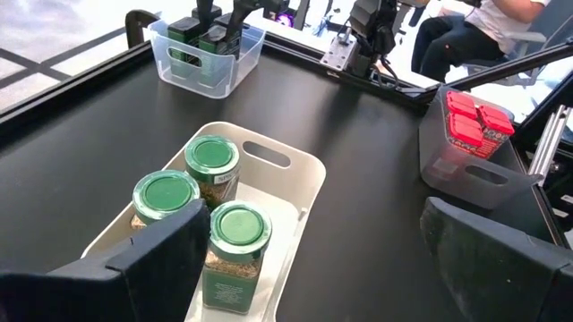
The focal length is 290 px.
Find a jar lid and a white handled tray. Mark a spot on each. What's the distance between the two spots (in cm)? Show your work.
Jar lid: at (242, 224), depth ≈ 20.0 cm
White handled tray: at (279, 187), depth ≈ 34.6 cm
Offset in the image plane ≈ 2.6 cm
Depth offset = 34.6 − 20.0 = 14.6 cm
Straight-line distance = √(offset in the image plane² + depth offset²) = √(2.6² + 14.6²) = 14.8 cm
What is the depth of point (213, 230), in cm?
19.3
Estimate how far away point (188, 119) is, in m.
0.437
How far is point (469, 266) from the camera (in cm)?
8.1
